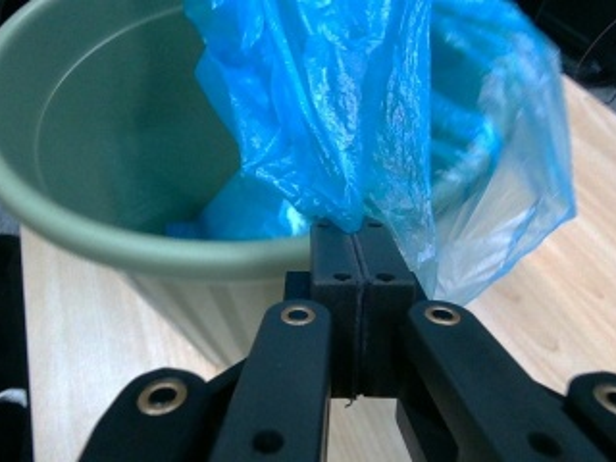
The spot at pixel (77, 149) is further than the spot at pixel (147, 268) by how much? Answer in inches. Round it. roughly 4 inches
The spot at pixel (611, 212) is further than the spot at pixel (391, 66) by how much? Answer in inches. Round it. roughly 11 inches
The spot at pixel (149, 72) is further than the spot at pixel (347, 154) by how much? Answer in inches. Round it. roughly 6 inches
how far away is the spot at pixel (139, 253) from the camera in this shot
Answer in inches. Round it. roughly 4 inches
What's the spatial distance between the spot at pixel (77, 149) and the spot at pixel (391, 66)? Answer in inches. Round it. roughly 7 inches
